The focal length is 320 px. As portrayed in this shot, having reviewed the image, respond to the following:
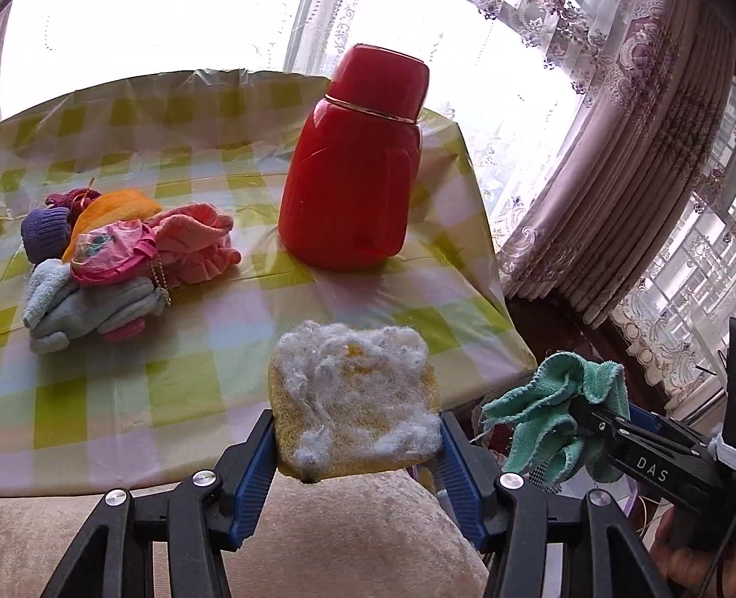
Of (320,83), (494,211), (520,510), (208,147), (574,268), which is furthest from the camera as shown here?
(574,268)

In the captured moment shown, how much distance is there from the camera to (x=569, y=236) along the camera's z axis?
1148 mm

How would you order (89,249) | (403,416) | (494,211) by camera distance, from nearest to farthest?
(403,416)
(89,249)
(494,211)

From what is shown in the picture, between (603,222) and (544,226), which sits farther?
(603,222)

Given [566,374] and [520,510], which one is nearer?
[520,510]

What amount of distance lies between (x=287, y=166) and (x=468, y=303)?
36.9 centimetres

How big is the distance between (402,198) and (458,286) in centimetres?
15.7

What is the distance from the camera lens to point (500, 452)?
334 millimetres

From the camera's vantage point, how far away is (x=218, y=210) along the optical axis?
0.372 m

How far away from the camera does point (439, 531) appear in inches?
5.47

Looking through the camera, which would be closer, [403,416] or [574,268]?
[403,416]

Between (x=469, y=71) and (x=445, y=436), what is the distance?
942 mm

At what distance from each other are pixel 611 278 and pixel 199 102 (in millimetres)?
1864

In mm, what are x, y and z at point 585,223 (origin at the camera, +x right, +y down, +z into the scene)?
(917, -346, 1115)

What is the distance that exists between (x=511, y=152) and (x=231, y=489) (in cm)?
122.8

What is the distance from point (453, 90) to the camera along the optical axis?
73.7 centimetres

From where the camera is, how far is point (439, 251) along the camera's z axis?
426mm

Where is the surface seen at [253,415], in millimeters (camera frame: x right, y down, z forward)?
(-80, 80, 203)

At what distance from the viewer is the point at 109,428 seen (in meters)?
0.156

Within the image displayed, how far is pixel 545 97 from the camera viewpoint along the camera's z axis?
81.9cm

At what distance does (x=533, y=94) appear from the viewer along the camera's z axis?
2.628ft

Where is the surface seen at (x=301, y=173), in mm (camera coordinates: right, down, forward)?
(-61, -120, 284)

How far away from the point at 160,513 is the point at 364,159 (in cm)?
27.3
